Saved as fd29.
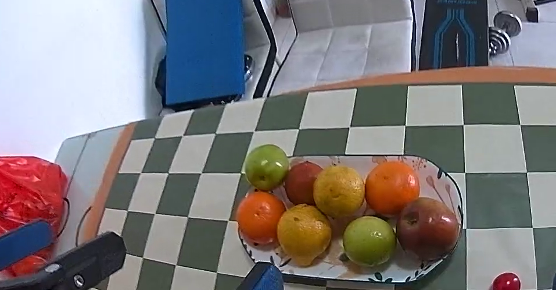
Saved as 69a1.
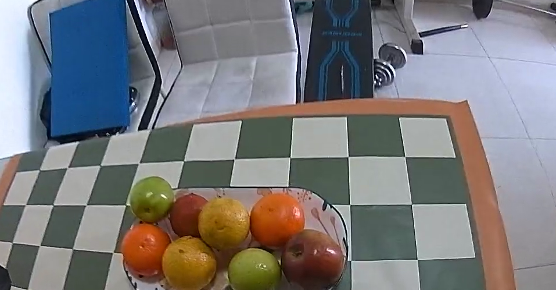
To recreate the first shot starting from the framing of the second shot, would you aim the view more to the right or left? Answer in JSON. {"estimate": "left"}
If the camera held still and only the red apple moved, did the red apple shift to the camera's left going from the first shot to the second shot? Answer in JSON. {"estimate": "yes"}
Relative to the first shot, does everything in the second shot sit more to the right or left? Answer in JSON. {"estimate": "left"}
